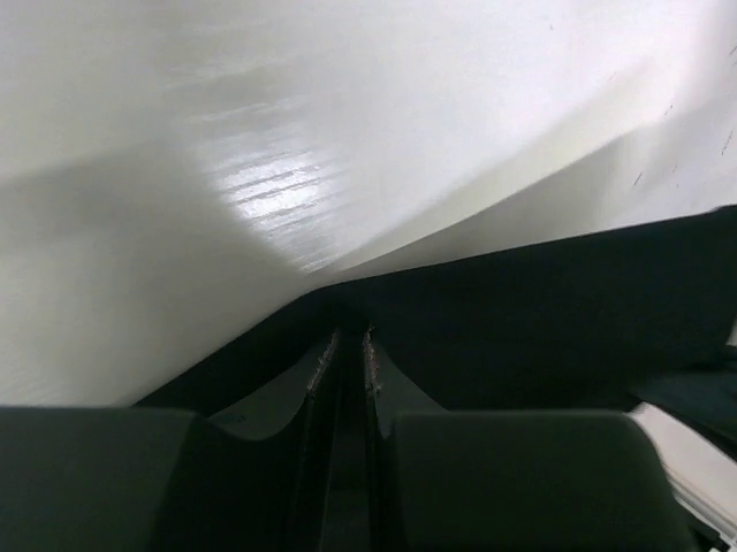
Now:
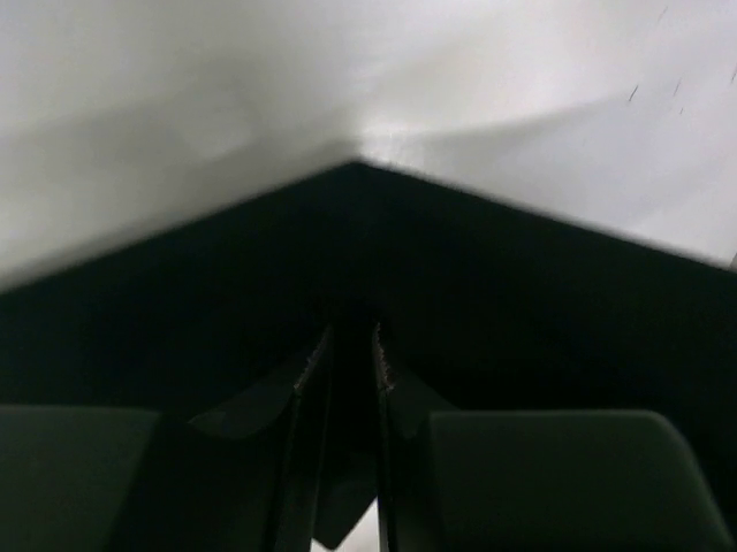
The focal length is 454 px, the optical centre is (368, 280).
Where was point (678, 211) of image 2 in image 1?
hidden
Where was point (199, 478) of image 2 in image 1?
on the gripper
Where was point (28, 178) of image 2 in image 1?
[76, 363]
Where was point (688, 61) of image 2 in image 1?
[686, 146]
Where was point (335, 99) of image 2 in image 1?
[372, 238]
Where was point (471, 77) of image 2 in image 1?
[497, 196]
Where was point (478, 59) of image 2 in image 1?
[505, 180]
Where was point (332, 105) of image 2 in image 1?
[369, 244]
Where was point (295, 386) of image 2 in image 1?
on the gripper
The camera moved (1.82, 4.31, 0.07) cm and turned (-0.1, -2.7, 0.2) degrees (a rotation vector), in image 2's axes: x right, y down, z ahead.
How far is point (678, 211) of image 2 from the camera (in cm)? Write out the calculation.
Match in image 1: hidden, so can't triangulate
Depth: about 35.8 cm
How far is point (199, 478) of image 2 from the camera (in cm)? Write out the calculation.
Match in image 1: it moves with the camera, so can't triangulate
Depth: about 4.2 cm
